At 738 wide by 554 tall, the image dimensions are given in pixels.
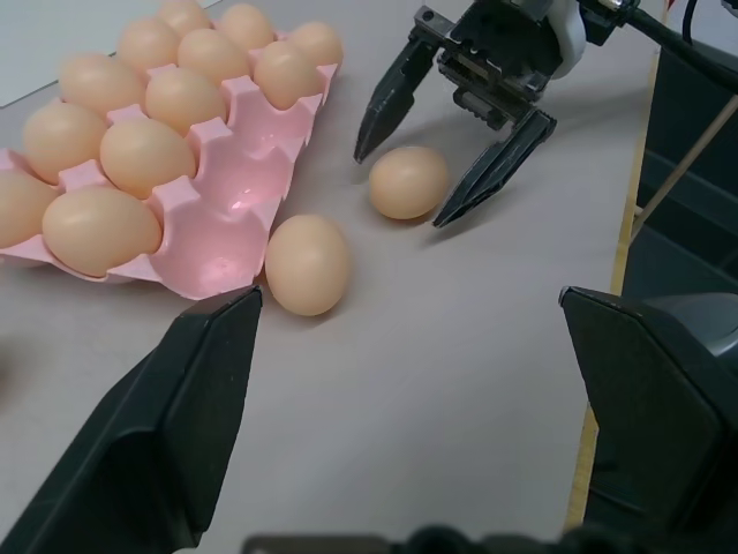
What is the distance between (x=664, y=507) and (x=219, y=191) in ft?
0.707

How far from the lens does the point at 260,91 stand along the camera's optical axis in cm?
25.4

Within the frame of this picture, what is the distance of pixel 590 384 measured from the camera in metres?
0.092

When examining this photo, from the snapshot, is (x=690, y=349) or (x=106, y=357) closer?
(x=690, y=349)

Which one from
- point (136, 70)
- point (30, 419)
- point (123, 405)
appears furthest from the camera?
point (136, 70)

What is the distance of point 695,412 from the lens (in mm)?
63

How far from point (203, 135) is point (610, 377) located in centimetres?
20.8

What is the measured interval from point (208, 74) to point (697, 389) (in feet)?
0.885

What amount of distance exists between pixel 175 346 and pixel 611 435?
0.258ft

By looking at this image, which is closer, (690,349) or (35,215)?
(690,349)

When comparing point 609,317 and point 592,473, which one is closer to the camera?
point 609,317

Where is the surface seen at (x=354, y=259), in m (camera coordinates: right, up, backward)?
(-0.007, 0.011, -0.230)

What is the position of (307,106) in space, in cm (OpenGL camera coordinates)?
(-3.4, 9.6, -25.1)

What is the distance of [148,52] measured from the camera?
25.9 centimetres

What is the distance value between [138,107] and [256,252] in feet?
0.352

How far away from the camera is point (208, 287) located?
0.197 m

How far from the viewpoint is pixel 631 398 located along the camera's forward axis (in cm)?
7.8

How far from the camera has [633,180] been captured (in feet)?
0.959

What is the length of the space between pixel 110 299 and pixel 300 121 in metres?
0.134

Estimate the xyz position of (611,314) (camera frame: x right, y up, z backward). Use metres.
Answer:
(0.045, -0.006, -0.084)

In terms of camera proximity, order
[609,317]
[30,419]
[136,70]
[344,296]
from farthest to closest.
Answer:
[136,70] > [344,296] > [30,419] > [609,317]

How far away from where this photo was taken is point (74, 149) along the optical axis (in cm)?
20.4

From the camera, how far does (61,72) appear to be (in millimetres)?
231
